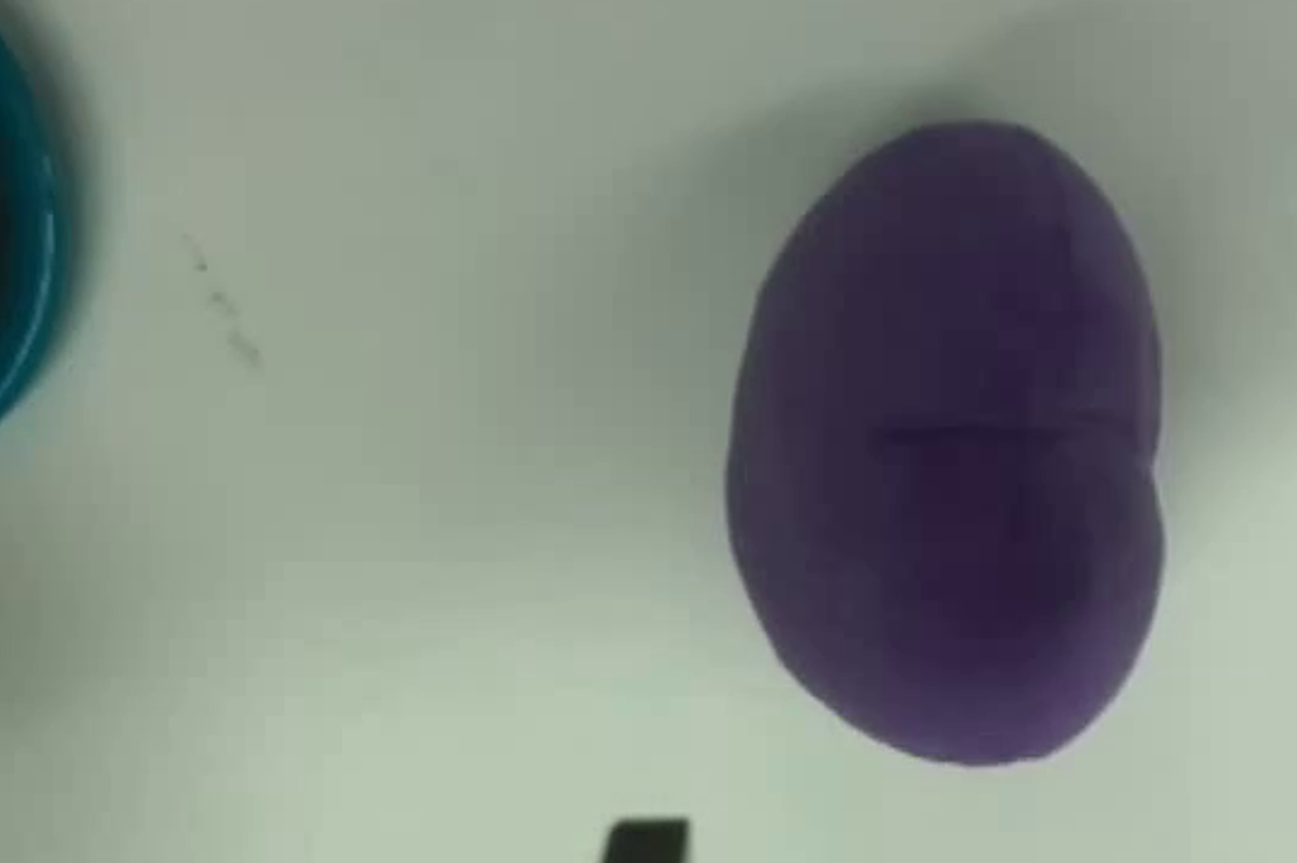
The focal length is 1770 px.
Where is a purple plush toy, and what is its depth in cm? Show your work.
Position in the image: (951, 372)
Edge pixels: (946, 126), (946, 760)
Size in the image = 760 - 126 = 634 px
True size ≈ 8.5 cm
Distance from the camera = focal length * true size / size in the image = 1770 * 8.5 / 634 = 23.7 cm
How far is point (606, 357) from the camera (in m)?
0.291
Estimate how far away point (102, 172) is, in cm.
29.4
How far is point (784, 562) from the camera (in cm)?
22.9
